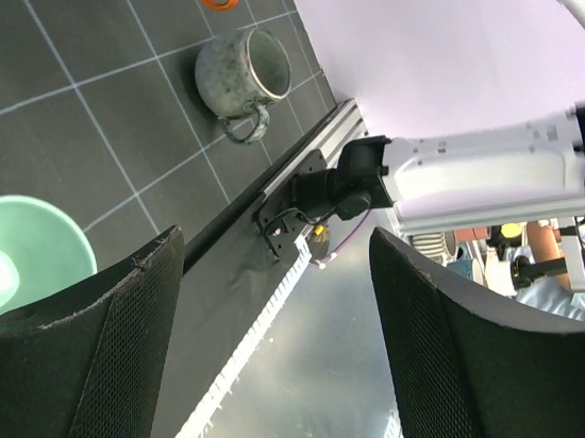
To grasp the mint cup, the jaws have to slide left.
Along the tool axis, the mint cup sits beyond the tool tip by 2.6 in.
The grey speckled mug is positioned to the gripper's left.
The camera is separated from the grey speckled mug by 16.5 in.
